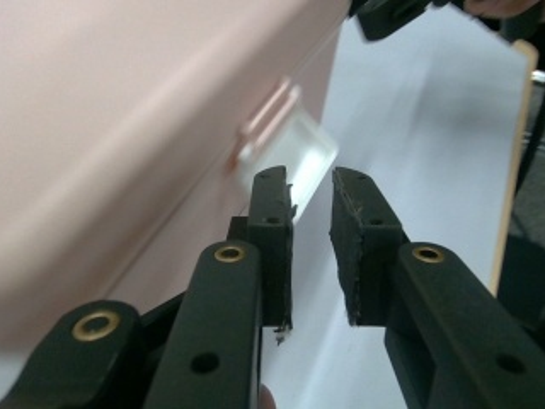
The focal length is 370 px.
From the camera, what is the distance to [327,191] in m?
0.278

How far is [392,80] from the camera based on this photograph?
0.355 metres

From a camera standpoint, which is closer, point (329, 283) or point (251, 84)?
point (251, 84)

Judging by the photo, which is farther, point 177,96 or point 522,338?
point 177,96

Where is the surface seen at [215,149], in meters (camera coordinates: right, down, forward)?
(-0.020, -0.019, 0.131)

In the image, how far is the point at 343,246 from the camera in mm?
95

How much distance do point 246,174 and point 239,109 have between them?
2.5 cm

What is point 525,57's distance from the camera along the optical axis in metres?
0.390

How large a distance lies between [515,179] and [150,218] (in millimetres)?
301

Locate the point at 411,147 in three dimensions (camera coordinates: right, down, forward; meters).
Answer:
(0.118, -0.048, 0.308)

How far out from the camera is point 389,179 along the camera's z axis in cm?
28.8

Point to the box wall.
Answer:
(79, 128)

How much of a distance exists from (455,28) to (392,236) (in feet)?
1.429

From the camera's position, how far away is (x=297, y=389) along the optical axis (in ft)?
0.666

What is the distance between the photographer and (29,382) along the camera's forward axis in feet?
0.163

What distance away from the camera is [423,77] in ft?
1.185

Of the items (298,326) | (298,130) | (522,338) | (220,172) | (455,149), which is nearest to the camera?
(522,338)

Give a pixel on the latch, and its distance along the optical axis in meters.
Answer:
[304, 161], 0.163 meters

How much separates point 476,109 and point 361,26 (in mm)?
179
